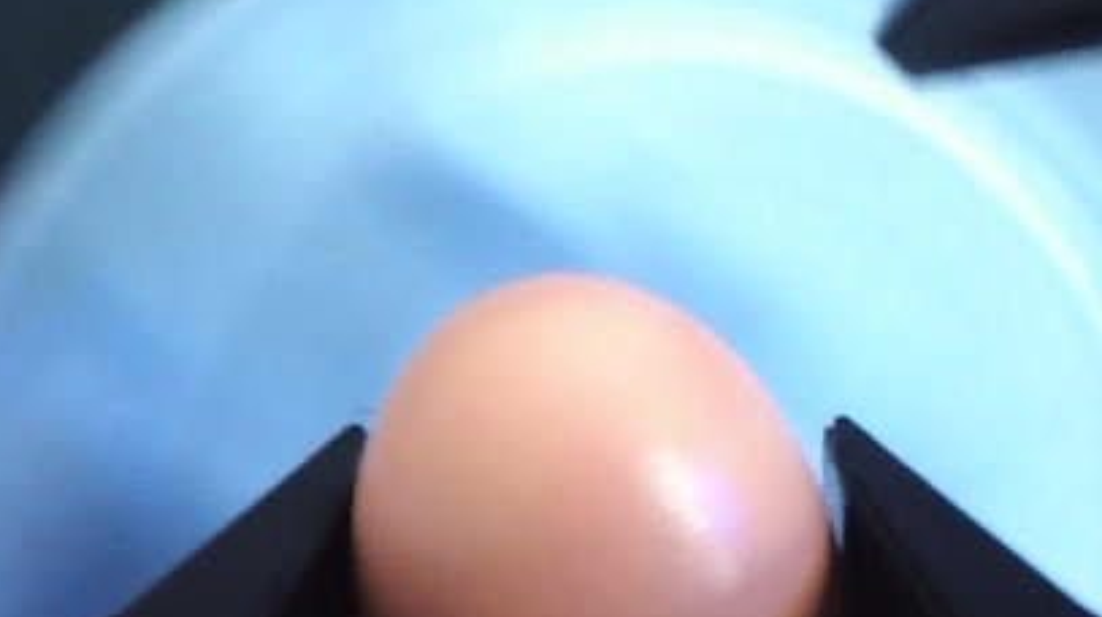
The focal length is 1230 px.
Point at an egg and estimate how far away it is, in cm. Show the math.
Pixel: (588, 512)
Opposite edges: (359, 565), (828, 529)
Apparent size = √((828 - 359)² + (565 - 529)²) = 470 px
Real size ≈ 4.2 cm
Distance = focal length · real size / apparent size = 1230 · 4.2 / 470 = 11.0 cm
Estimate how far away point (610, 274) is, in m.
0.212
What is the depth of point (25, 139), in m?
0.284
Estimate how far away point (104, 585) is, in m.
0.192
